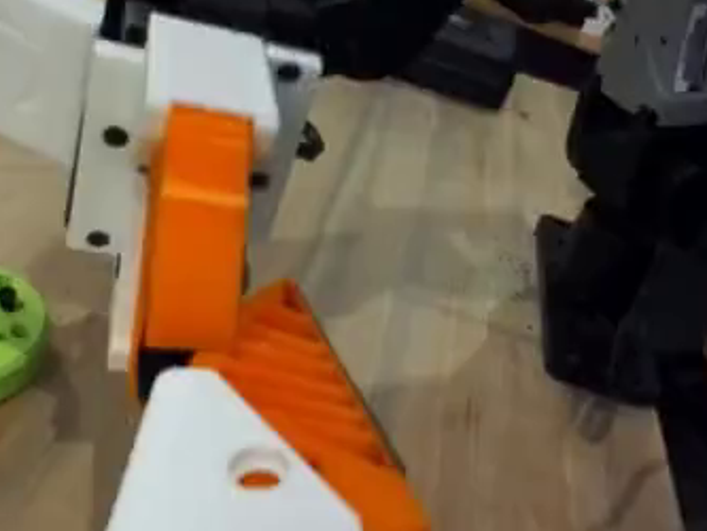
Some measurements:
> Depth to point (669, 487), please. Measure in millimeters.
391 mm or so.
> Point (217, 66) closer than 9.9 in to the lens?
yes
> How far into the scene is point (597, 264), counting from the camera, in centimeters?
Close to 47.2 cm.
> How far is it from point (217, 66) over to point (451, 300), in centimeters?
About 32.0 cm, straight-line.
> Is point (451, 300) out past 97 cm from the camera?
no
